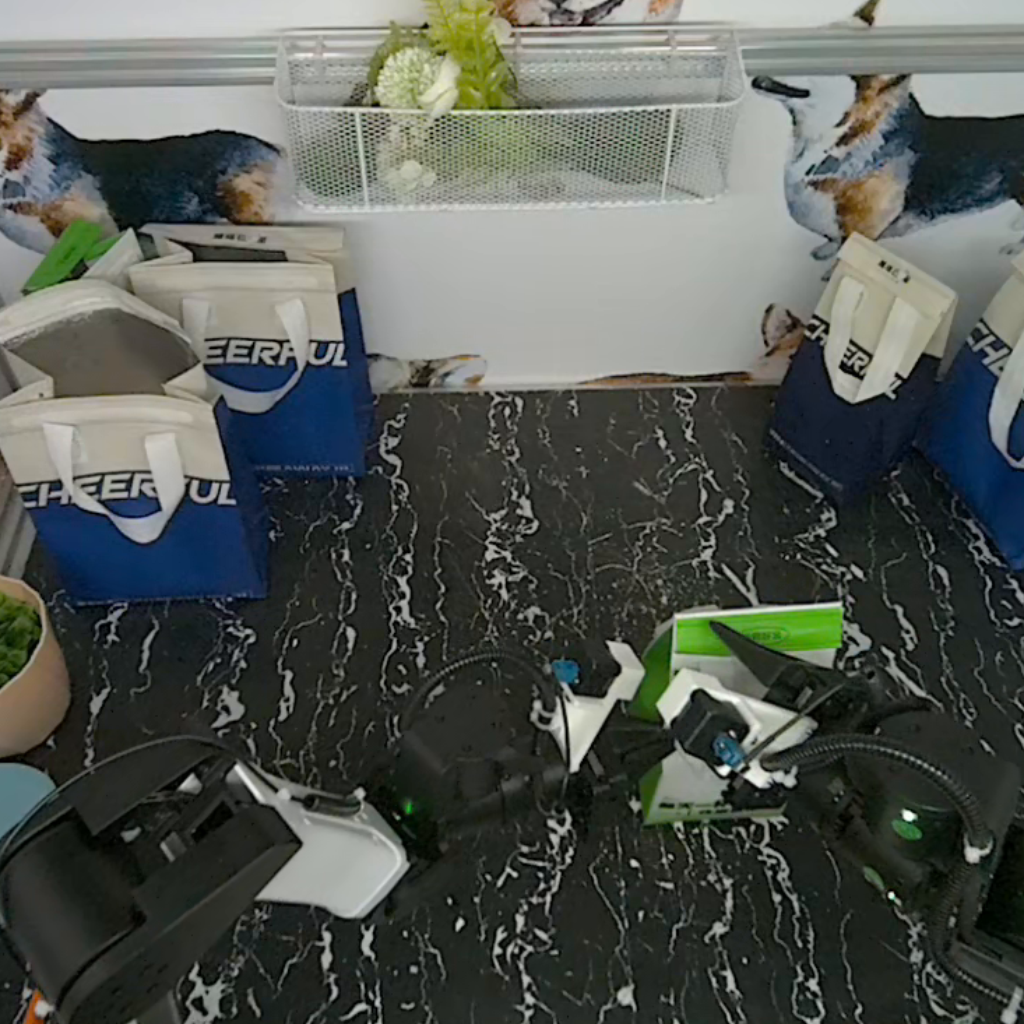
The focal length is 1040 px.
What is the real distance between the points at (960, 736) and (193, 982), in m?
0.615
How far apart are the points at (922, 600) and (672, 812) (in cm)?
37.5
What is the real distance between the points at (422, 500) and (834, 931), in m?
0.572
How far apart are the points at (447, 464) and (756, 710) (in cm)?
62.1
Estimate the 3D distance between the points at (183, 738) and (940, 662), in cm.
76.8
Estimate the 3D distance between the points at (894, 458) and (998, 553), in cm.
14.0
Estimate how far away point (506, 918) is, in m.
0.857
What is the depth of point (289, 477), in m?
1.151
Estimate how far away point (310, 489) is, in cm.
114.5
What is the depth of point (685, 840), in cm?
89.6
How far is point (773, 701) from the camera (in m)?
0.642
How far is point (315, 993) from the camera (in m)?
0.822
